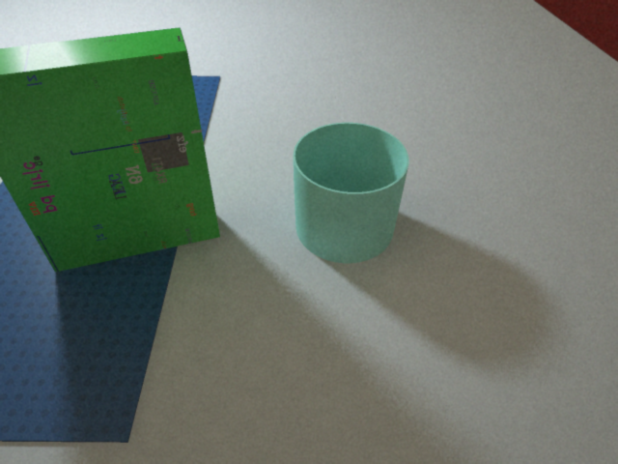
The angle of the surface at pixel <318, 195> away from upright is 1°.
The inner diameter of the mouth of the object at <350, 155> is 106 mm.
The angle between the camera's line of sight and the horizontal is 46°.
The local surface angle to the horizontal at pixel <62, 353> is 0°.
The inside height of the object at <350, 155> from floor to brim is 94 mm.
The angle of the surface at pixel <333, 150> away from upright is 1°.
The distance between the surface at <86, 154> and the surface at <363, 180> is 285 mm.
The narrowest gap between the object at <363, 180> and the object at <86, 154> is 79 mm.
